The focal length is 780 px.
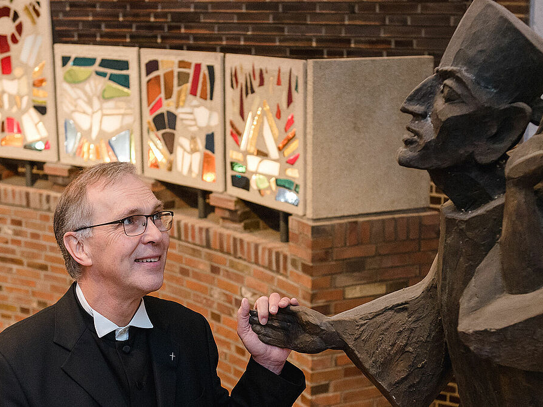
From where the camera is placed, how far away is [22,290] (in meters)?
5.81

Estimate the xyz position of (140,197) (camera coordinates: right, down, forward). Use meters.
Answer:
(-0.38, -0.02, 2.27)

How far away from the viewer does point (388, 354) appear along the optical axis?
6.64ft

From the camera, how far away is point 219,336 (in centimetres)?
476

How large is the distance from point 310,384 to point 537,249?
8.72ft

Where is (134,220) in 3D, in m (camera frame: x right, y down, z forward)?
(-0.39, 0.05, 2.24)

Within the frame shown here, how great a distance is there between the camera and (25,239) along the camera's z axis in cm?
573

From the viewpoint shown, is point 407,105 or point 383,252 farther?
point 383,252

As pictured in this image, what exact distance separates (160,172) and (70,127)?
892 mm

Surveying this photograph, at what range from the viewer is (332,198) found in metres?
3.97

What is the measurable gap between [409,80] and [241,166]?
1.09 meters

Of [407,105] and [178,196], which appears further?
[178,196]

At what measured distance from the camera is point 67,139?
552cm

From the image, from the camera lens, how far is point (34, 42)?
5.59 m

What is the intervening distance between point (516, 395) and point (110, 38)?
430 cm

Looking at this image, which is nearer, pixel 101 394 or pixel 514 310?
pixel 514 310

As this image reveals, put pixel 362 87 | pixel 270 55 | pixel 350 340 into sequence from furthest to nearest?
pixel 270 55 > pixel 362 87 > pixel 350 340

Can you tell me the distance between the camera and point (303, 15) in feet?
14.7

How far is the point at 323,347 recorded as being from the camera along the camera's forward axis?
2071 millimetres

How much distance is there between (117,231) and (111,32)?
3457 millimetres

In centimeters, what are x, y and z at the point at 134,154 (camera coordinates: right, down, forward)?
(-90, -32, 517)

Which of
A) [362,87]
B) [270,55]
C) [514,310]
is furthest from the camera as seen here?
[270,55]

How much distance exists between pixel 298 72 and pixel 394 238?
99cm
